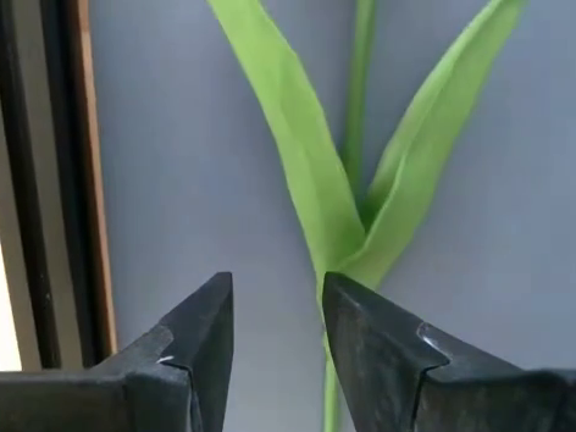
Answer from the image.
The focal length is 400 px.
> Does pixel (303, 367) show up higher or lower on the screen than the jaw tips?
lower
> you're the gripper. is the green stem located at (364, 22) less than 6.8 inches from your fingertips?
yes
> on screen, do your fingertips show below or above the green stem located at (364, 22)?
below
